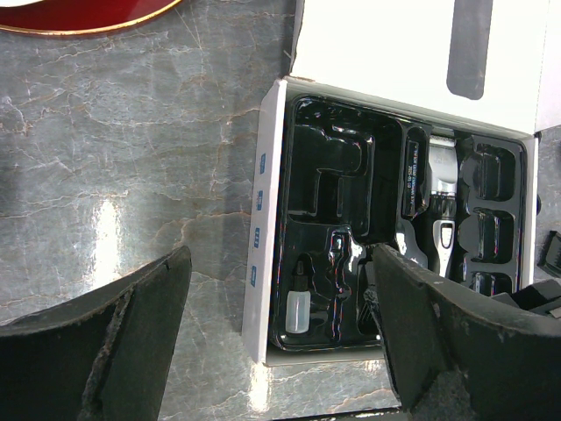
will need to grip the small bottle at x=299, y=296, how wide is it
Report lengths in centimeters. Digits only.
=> 1.7
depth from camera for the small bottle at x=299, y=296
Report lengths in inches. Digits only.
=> 10.1
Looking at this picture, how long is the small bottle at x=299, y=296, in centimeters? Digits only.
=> 5.4
